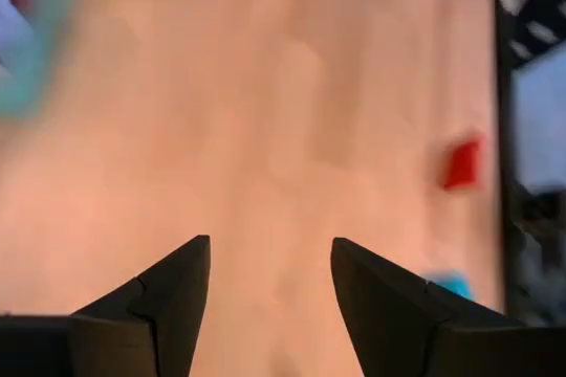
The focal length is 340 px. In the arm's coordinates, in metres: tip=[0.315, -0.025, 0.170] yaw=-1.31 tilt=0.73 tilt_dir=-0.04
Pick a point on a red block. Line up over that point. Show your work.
Red block: at (461, 172)
Where the gripper would land: (194, 288)
Error right in the image ≈ 0.273 m
Error up in the image ≈ 0.121 m
Image right, in the arm's axes = (cos(yaw), sin(yaw)) = (cos(-1.31), sin(-1.31)) = (0.258, -0.966)
Image up, in the arm's axes = (-sin(yaw), cos(yaw)) = (0.966, 0.258)
Move = error right × image right + error up × image up = 0.273 × (0.258, -0.966) + 0.121 × (0.966, 0.258) = (0.187, -0.233) m
New position = tip + move = (0.315, -0.025) + (0.187, -0.233) = (0.502, -0.258) m
Distance to move = √(0.187² + (-0.233)²) = 0.299 m
Lined up already (within 0.02 m)? 0.299 ≥ 0.02, so no
